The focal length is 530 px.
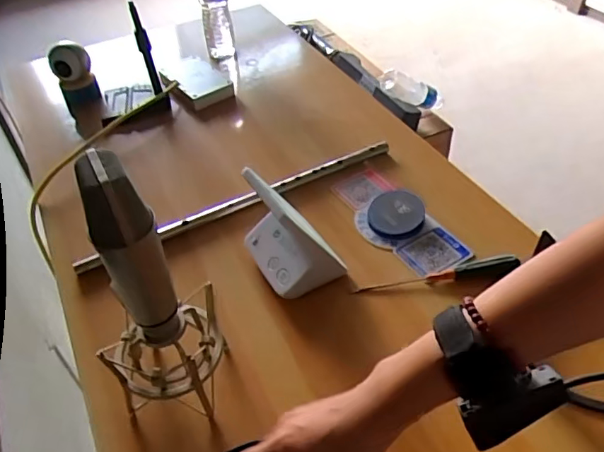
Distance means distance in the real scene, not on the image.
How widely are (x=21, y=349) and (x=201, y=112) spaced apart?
1.797 feet

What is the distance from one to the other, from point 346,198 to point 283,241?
0.540ft

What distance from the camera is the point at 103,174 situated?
364 mm

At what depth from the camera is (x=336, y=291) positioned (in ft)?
2.182

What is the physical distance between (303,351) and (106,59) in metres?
0.863

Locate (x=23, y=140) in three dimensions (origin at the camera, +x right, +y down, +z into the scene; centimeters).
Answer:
(-48.4, -15.0, 92.5)

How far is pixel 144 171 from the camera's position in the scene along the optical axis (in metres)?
0.874

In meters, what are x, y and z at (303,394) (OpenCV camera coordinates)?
(0.001, 0.190, 0.600)

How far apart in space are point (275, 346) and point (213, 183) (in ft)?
1.137

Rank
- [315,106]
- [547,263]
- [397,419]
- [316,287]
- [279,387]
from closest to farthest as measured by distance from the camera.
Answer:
[547,263], [397,419], [279,387], [316,287], [315,106]

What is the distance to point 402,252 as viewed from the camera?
0.708 meters

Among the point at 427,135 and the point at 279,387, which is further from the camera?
the point at 427,135

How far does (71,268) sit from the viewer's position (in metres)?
0.675

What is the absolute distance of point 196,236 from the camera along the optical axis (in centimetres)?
74.4

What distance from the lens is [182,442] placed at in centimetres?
53.4

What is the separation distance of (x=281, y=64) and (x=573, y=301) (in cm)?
96.2

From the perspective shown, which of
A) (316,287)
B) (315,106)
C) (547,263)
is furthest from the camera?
(315,106)

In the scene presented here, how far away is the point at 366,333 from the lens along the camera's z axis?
644mm

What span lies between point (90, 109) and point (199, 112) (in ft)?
0.670

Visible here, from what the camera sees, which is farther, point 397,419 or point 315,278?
point 315,278

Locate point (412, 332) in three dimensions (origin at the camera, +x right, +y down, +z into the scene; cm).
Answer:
(13.4, 12.9, 64.5)

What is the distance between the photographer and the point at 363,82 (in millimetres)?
1429

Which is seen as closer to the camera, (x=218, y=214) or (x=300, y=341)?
(x=300, y=341)
